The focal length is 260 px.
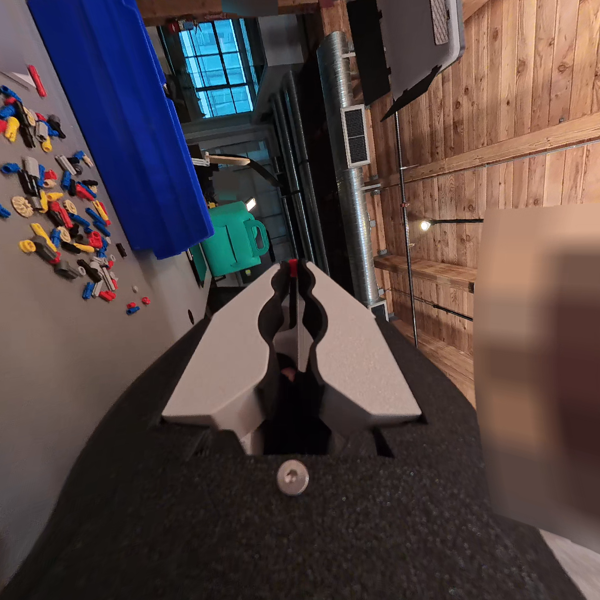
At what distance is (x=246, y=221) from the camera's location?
49.86 inches

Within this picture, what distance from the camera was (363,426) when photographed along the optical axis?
6.5 centimetres

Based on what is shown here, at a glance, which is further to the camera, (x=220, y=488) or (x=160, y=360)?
(x=160, y=360)

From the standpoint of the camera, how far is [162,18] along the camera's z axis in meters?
3.040

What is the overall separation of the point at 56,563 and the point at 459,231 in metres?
3.802

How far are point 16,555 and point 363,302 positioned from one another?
14.083 ft

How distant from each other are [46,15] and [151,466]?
17.87 inches

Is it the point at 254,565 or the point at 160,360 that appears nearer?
the point at 254,565

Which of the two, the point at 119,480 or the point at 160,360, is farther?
the point at 160,360

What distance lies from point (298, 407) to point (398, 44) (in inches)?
34.46

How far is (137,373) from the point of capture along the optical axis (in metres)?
0.259

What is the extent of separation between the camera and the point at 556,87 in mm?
1959

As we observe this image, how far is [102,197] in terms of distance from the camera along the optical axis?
29.9 centimetres

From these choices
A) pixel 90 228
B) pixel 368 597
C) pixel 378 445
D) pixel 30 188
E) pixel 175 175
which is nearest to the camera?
pixel 368 597

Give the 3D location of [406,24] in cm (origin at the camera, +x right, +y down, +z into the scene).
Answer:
(24.7, -63.5, 59.5)

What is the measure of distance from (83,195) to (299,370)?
0.876ft

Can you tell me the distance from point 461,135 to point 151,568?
3.689m

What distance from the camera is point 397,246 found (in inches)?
172.40

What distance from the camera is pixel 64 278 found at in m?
0.193

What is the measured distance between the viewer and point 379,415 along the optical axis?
0.214 ft

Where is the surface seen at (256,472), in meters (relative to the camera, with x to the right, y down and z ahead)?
(-0.008, 0.033, 0.051)

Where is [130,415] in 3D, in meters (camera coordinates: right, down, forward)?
(-0.042, 0.028, 0.064)

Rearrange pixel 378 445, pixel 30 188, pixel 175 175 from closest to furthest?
1. pixel 378 445
2. pixel 30 188
3. pixel 175 175
